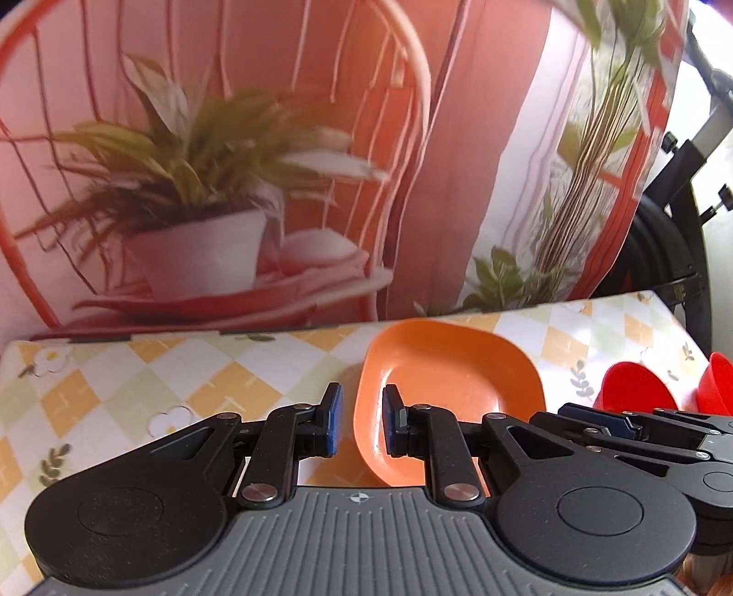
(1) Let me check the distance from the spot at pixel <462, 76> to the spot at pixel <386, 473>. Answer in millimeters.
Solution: 326 mm
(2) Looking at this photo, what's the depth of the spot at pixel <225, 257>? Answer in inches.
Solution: 12.5 in
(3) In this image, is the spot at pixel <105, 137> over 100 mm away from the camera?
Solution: yes
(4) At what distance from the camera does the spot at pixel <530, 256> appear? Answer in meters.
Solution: 0.486 m
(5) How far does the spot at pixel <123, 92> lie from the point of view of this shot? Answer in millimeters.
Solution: 157 mm
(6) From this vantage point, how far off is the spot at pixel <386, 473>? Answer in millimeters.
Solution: 203 mm
